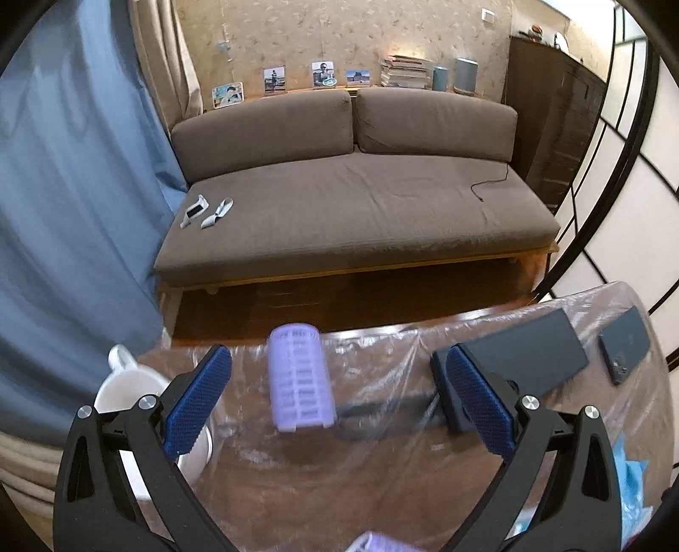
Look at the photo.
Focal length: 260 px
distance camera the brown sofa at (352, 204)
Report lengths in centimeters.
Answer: The brown sofa at (352, 204) lies at roughly 99.6 centimeters from the camera.
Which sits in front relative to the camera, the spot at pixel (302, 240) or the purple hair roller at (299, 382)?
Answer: Between the purple hair roller at (299, 382) and the spot at pixel (302, 240), the nearer to the camera turns out to be the purple hair roller at (299, 382).
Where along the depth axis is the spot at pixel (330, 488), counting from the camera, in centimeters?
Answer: The depth of the spot at pixel (330, 488) is 13.8 centimeters.
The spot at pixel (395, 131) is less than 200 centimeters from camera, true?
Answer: yep
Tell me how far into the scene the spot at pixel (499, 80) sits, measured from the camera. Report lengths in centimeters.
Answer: The spot at pixel (499, 80) sits 108.7 centimeters from the camera.
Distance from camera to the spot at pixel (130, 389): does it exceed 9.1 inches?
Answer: nope
